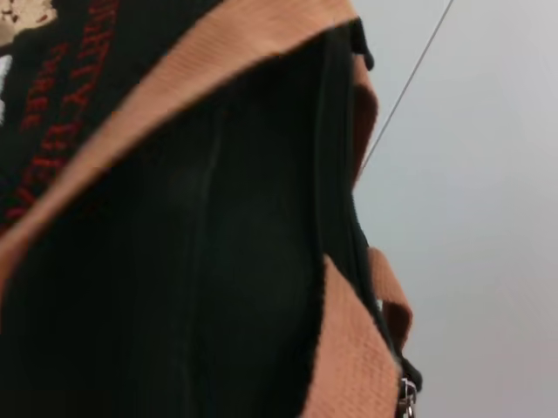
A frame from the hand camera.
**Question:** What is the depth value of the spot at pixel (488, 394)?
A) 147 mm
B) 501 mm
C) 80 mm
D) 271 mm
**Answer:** B

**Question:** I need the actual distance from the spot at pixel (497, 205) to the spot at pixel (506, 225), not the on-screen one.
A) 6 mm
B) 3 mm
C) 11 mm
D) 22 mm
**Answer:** D

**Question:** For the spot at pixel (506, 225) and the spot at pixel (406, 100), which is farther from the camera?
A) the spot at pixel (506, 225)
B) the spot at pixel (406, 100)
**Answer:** B

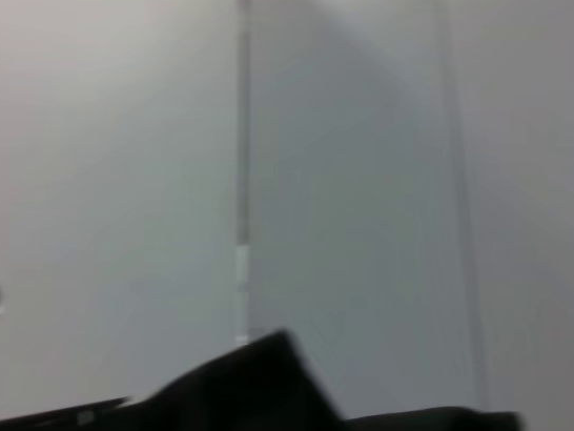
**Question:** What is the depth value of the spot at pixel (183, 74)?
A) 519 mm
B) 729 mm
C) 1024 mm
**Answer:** C

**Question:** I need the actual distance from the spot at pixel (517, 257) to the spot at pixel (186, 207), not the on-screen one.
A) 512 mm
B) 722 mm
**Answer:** A

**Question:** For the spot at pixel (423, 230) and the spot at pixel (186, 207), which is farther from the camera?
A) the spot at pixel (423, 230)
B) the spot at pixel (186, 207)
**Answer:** B

